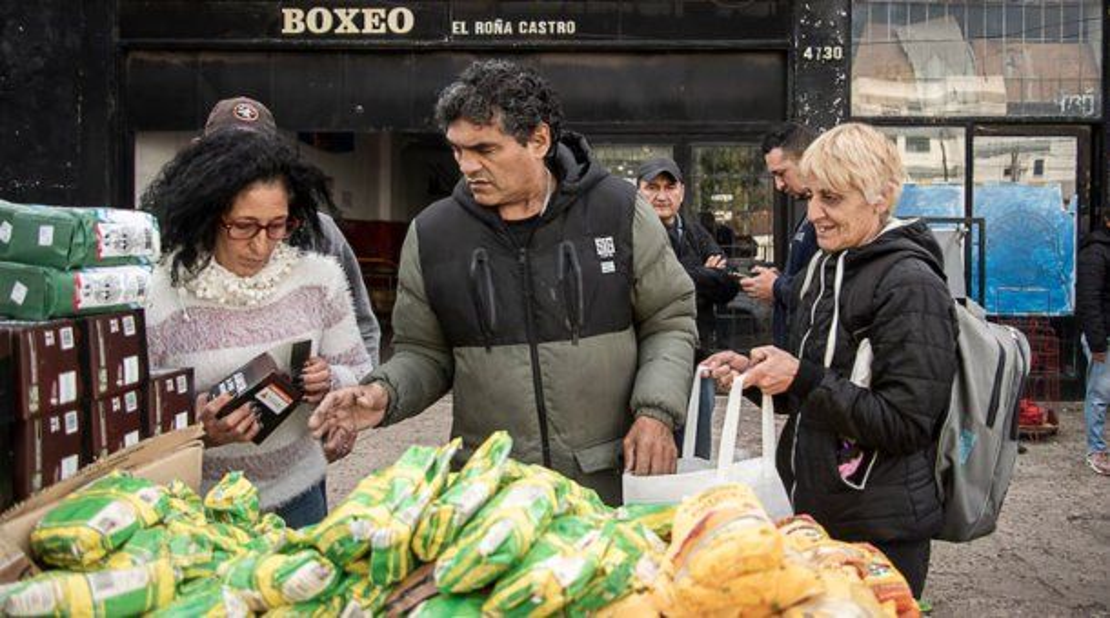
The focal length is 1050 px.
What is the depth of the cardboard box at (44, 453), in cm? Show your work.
Edge pixels: (80, 407), (17, 498)
True size ≈ 23.1 cm
Size in pixels = √((80 − 17)² + (498 − 407)²) = 111 px
Depth = focal length × true size / size in pixels = 1050 × 23.1 / 111 = 218.5 cm
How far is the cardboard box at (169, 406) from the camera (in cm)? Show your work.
Edge pixels: (167, 370), (167, 432)
True size ≈ 15.6 cm
Size in pixels = 432 − 370 = 62 px
Depth = focal length × true size / size in pixels = 1050 × 15.6 / 62 = 264.2 cm
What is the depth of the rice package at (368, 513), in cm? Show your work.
Edge pixels: (434, 446), (326, 556)
True size ≈ 27.2 cm
Size in pixels = √((434 − 326)² + (556 − 446)²) = 154 px
Depth = focal length × true size / size in pixels = 1050 × 27.2 / 154 = 185.5 cm
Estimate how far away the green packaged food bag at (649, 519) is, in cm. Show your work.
Edge pixels: (615, 512), (672, 525)
True size ≈ 12.3 cm
Size in pixels = √((672 − 615)² + (525 − 512)²) = 58 px
Depth = focal length × true size / size in pixels = 1050 × 12.3 / 58 = 222.7 cm
